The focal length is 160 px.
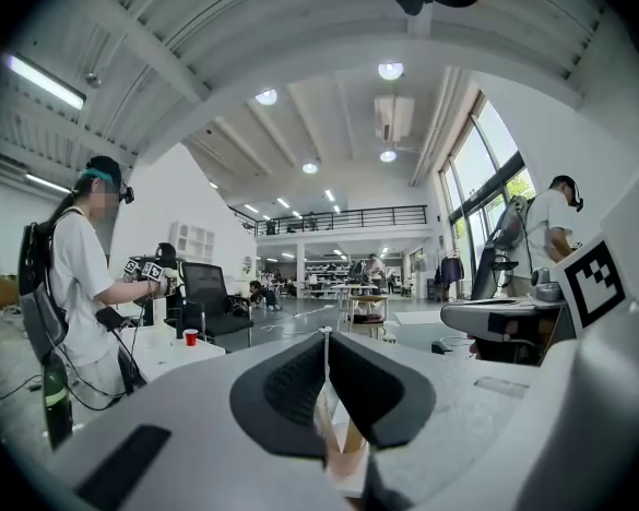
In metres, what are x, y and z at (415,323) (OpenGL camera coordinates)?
(1.719, -1.252, -2.607)

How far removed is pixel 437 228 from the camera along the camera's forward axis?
4.652m

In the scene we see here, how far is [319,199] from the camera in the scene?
22.651 feet

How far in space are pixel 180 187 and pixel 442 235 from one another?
694.7cm

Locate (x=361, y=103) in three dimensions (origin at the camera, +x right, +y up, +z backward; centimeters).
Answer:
(114.6, 436.1, -358.4)

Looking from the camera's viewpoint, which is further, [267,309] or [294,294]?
[294,294]

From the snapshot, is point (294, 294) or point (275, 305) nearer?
point (275, 305)

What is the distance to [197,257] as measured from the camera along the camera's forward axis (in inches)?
122.87

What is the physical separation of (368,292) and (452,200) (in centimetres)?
460.4

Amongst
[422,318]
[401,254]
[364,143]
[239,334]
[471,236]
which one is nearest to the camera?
[239,334]

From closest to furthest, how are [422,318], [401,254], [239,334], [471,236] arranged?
1. [239,334]
2. [422,318]
3. [471,236]
4. [401,254]

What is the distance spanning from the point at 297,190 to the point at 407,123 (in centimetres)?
492.7

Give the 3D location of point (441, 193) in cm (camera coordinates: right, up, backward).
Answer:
(396.7, 199.3, -438.7)

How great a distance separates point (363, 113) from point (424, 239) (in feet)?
15.793

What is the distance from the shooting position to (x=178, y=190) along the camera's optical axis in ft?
8.733

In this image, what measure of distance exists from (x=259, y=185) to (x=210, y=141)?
2.887 meters

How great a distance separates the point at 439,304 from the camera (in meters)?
3.954

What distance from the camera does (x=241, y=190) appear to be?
24.178 feet

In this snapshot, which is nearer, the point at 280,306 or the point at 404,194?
the point at 280,306

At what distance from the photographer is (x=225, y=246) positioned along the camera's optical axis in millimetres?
3952

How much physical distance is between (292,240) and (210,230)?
11.001 feet

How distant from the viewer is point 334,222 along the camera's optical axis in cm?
642.1

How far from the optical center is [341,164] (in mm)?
6277
